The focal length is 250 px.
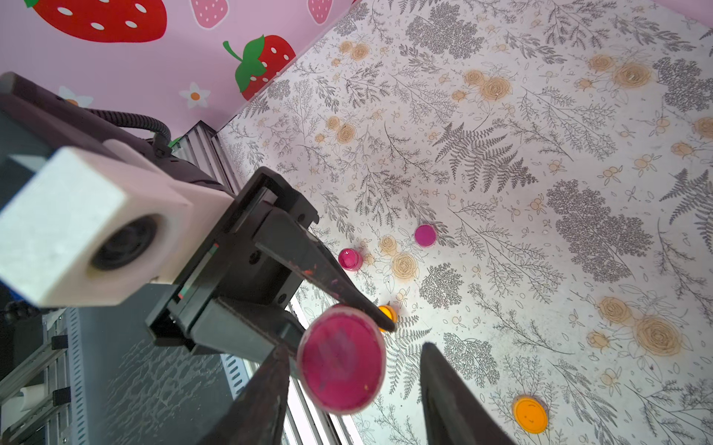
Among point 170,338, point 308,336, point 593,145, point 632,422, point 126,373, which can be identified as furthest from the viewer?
point 126,373

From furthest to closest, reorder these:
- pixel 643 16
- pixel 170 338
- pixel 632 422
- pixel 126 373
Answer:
1. pixel 126 373
2. pixel 643 16
3. pixel 632 422
4. pixel 170 338

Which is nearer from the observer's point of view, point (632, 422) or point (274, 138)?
point (632, 422)

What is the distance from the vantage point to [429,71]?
46.3cm

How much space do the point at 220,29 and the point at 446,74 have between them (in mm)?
465

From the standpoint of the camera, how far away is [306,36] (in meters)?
0.62

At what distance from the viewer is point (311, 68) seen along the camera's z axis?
560 mm

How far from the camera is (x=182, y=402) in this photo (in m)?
0.44

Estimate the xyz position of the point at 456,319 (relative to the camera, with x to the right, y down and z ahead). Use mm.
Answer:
(144, 130, 344)

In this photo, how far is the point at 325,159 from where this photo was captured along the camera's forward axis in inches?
19.05

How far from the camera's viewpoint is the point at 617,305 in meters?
0.30

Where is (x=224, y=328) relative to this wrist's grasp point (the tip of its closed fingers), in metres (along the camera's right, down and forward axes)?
(-0.059, -0.004, 0.018)

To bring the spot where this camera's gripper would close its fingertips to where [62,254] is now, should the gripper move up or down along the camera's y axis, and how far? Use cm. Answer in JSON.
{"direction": "up", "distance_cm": 4.4}

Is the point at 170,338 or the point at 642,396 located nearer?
the point at 170,338

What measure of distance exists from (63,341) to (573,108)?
110.0 centimetres

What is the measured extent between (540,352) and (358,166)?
0.36 meters

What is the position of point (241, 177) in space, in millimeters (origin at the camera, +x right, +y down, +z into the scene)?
(-239, -83, 541)

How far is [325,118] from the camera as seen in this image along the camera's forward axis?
51.0 centimetres

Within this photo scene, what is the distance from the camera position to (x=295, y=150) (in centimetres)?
51.4

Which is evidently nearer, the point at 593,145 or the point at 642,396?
the point at 642,396

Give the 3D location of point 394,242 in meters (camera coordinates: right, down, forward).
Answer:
(0.067, 0.035, 0.400)

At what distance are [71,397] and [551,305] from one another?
0.91 metres

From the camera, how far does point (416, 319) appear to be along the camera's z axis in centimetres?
36.0

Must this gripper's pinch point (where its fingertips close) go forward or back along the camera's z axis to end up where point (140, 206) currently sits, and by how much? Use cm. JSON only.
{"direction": "back", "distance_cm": 3.7}

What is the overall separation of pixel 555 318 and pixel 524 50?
39.4cm

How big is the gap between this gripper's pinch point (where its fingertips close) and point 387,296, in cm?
29.7

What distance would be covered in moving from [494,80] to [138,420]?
0.85m
